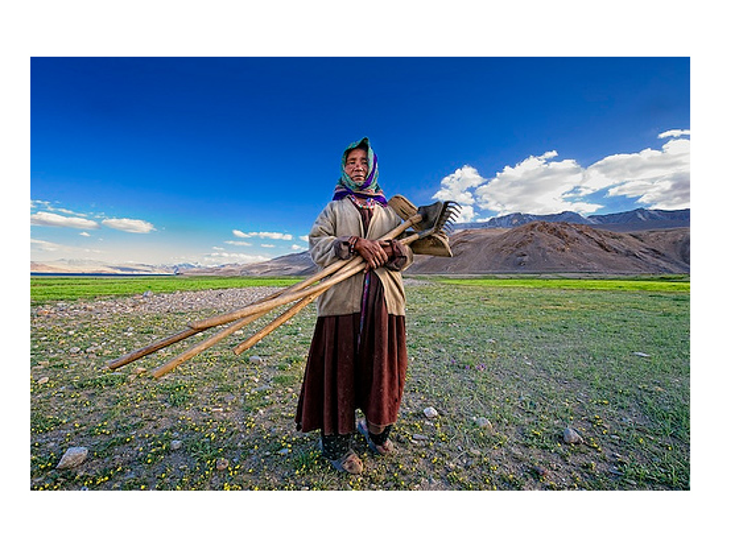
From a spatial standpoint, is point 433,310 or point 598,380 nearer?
point 598,380

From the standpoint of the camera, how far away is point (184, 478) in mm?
2188

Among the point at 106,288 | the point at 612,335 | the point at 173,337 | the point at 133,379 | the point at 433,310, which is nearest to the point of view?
the point at 173,337

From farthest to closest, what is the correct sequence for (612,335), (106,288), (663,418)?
1. (106,288)
2. (612,335)
3. (663,418)

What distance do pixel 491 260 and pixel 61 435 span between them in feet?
243

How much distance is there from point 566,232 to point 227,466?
8563 cm

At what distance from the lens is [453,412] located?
10.6ft

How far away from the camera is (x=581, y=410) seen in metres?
3.33

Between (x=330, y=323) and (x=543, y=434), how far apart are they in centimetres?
224

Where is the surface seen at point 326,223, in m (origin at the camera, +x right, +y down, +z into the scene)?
(-0.33, -0.41, 2.31)

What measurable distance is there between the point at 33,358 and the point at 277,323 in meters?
5.17

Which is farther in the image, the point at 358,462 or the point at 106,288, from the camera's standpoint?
the point at 106,288

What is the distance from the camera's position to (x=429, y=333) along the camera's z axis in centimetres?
673

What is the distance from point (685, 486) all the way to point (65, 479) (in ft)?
15.0

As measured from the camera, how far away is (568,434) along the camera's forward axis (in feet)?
9.05

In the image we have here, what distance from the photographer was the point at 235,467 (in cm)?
229

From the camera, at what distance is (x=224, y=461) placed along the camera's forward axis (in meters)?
2.34

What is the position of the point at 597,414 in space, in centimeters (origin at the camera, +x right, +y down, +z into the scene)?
(235, 142, 324)

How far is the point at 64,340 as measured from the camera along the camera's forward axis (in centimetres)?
566

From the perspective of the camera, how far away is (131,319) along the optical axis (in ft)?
26.5

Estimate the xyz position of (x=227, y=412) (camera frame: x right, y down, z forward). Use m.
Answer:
(-1.47, 1.40, 3.13)

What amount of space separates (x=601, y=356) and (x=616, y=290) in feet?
54.8

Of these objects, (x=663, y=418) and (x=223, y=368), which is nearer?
(x=663, y=418)
